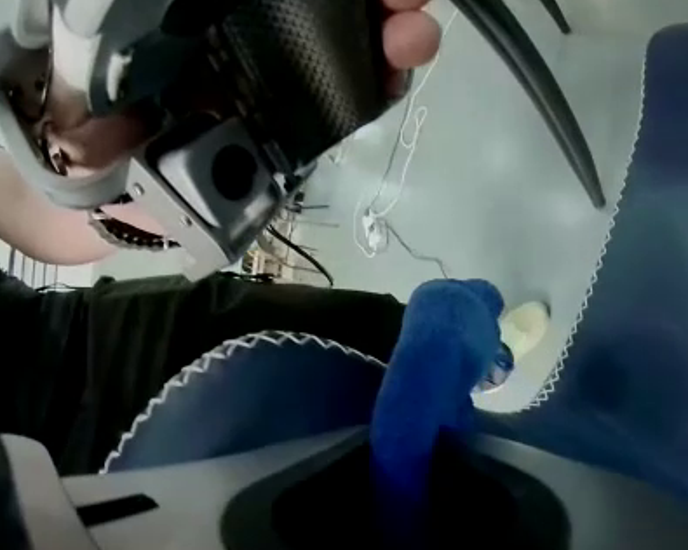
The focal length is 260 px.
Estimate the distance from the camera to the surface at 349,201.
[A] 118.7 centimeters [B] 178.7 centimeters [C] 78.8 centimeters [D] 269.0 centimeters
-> [B]
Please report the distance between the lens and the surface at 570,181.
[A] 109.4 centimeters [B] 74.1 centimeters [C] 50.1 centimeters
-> [C]
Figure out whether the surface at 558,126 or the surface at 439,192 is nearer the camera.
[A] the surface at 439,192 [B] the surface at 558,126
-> [B]
